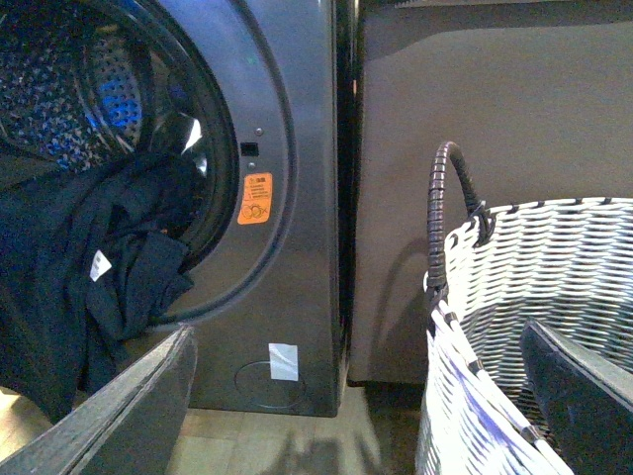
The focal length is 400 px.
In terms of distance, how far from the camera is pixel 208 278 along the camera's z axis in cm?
52.0

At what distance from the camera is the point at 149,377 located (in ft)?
0.254

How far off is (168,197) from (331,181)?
0.726 feet

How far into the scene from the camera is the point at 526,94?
37.7 cm

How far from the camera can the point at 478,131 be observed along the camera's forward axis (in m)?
0.401

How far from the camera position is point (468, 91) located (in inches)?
15.02

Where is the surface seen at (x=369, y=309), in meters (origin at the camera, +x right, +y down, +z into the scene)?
(0.073, 0.093, 0.547)

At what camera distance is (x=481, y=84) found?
1.237 feet

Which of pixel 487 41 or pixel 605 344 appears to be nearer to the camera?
pixel 487 41

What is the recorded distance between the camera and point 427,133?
40.8 centimetres

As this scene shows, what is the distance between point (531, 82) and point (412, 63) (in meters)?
0.114

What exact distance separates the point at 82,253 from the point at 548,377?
0.517m

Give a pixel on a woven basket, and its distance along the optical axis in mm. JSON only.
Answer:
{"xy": [534, 257], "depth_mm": 429}

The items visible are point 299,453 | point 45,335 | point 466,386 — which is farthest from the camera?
point 299,453

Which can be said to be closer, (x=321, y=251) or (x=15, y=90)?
(x=321, y=251)

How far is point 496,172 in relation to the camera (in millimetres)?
424

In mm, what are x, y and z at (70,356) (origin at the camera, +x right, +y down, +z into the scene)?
(-304, 141, 482)

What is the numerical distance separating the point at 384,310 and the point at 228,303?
8.40 inches
